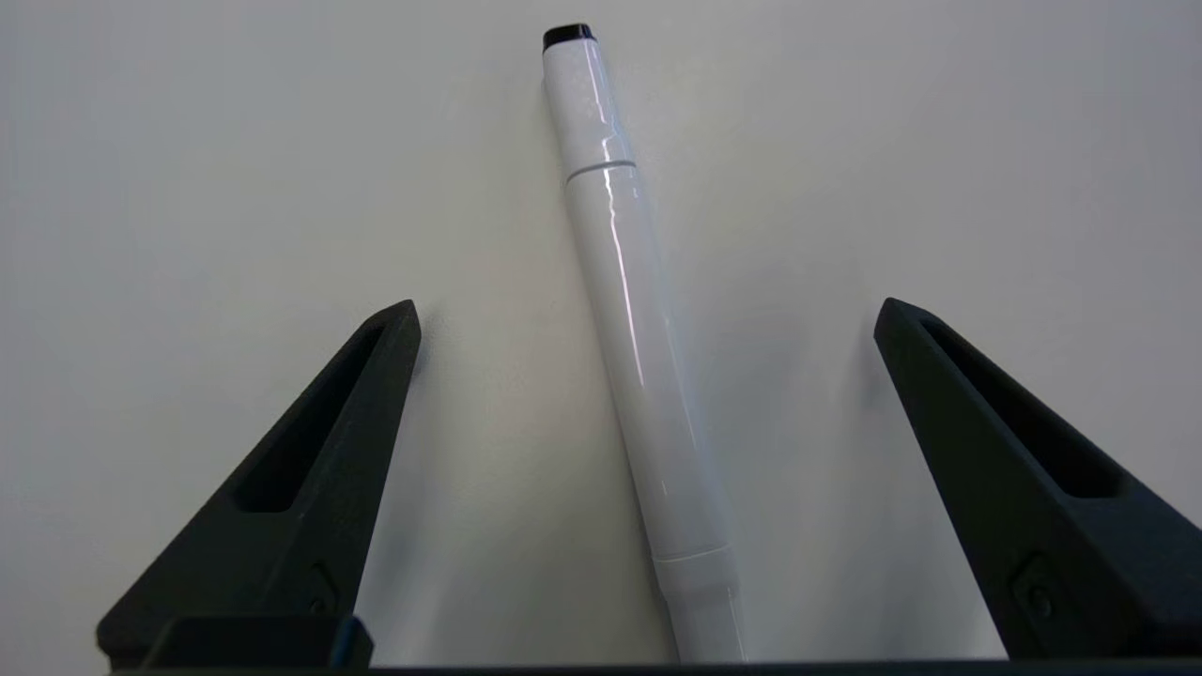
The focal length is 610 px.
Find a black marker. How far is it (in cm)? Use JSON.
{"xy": [629, 320], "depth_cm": 12.5}
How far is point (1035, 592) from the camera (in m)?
0.077
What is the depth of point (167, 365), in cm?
13.1
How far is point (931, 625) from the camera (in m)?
0.123
